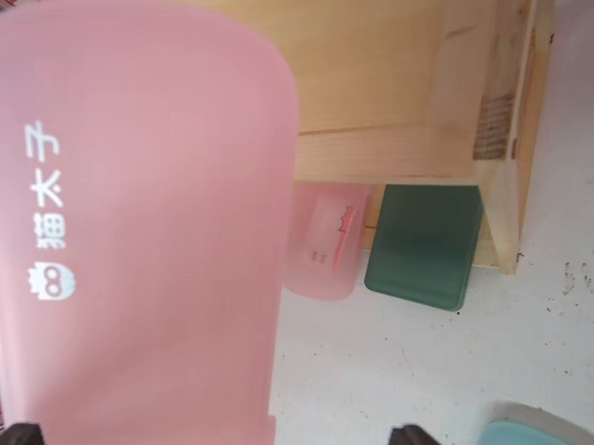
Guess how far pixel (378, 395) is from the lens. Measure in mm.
338 mm

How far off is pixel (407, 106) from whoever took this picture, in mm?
141 mm

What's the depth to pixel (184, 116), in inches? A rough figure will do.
3 in

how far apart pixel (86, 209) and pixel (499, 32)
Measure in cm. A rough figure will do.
14 cm

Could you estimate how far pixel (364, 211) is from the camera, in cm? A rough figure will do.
35 cm

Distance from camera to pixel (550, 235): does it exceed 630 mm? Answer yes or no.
no

